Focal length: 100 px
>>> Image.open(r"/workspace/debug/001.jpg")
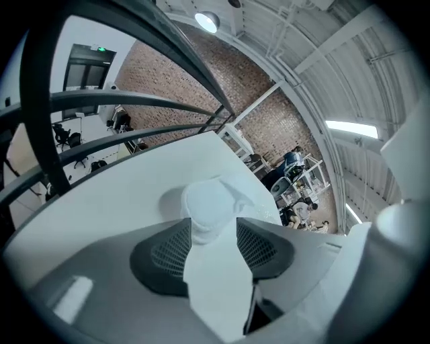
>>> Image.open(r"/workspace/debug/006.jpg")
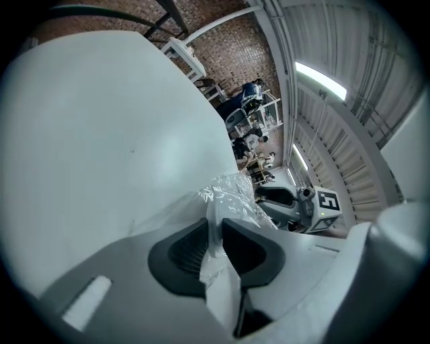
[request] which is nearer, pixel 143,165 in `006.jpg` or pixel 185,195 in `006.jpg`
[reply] pixel 143,165 in `006.jpg`
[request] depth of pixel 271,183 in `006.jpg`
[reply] 0.23 meters
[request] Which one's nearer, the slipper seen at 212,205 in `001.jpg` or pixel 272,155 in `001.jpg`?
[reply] the slipper seen at 212,205 in `001.jpg`
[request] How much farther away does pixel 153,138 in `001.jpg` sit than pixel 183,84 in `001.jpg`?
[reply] 0.77 meters
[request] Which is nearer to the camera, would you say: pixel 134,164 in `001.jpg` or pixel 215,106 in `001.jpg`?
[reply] pixel 134,164 in `001.jpg`
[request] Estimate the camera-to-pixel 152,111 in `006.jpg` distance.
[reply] 0.14 meters
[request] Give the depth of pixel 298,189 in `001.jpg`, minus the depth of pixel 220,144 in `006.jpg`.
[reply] 1.91 meters
